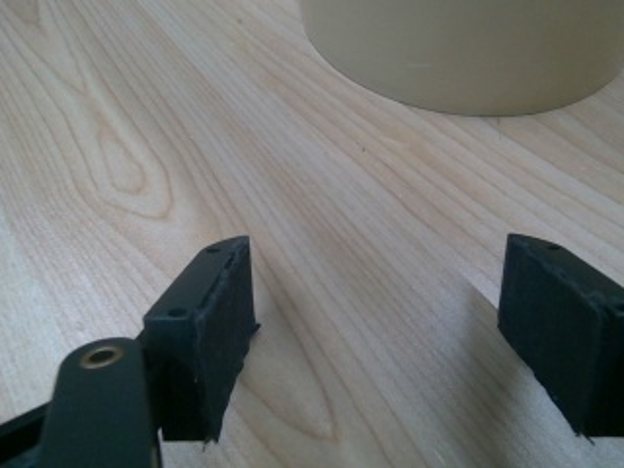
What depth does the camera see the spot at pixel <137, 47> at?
16.8 centimetres
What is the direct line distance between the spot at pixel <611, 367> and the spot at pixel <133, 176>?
13.0 centimetres
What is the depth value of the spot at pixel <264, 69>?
15.7 centimetres
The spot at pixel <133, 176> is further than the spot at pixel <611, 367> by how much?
7.5 centimetres
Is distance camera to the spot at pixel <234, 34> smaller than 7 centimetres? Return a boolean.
false
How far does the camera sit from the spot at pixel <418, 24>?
12.1 centimetres
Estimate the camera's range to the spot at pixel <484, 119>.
13.8 centimetres
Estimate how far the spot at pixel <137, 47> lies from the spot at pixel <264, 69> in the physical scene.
5.2 centimetres
